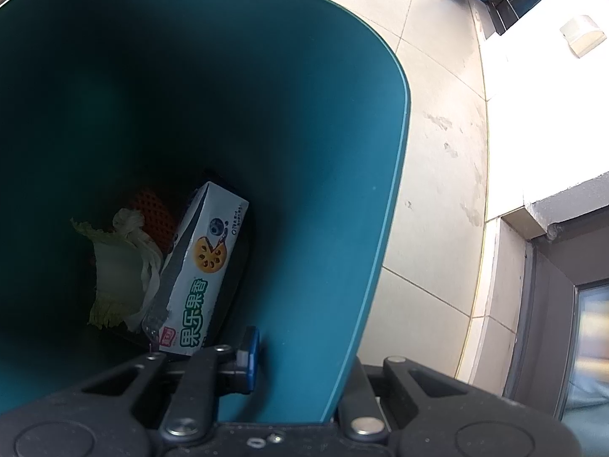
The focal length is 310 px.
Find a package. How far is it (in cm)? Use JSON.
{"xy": [177, 320], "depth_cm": 26.3}
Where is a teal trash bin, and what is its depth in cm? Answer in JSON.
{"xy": [93, 89], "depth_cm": 16.8}
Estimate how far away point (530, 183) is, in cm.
40.5
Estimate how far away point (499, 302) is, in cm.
40.9
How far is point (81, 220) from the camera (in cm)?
24.4
